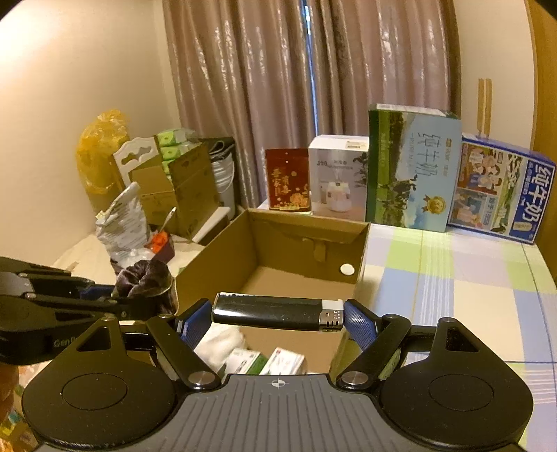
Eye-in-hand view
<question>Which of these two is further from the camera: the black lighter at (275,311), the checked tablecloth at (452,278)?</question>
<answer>The checked tablecloth</answer>
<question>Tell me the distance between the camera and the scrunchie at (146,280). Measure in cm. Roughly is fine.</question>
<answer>19cm</answer>
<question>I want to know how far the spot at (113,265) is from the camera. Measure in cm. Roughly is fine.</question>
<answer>97cm</answer>
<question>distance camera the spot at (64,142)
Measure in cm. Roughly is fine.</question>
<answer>103cm</answer>
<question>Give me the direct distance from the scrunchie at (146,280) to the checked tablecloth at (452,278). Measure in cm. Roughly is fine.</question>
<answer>50cm</answer>
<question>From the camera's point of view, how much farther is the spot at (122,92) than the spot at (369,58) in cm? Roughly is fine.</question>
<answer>22cm</answer>
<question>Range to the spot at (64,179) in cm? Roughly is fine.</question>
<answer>110cm</answer>
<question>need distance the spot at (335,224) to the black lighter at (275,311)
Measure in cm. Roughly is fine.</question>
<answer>28cm</answer>
